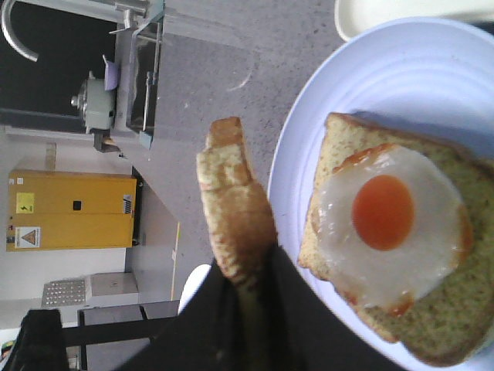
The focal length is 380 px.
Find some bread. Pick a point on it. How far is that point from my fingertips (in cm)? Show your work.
Where the fingertips would meet: at (254, 281), depth ~ 11.7 cm
Bread: at (237, 208), depth ~ 10.2 cm
Ahead = object depth - fingertip depth = 10.2 - 11.7 = -1.5 cm
Right of the fingertips ~ -0.5 cm
Down from the fingertips ~ -2.3 cm
Straight-line distance = sqrt(ahead**2 + right**2 + down**2) = sqrt((-1.5)**2 + (-0.5)**2 + (-2.3)**2) = 2.8 cm
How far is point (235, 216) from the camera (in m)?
0.102
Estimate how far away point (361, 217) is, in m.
0.200
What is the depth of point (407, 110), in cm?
22.4
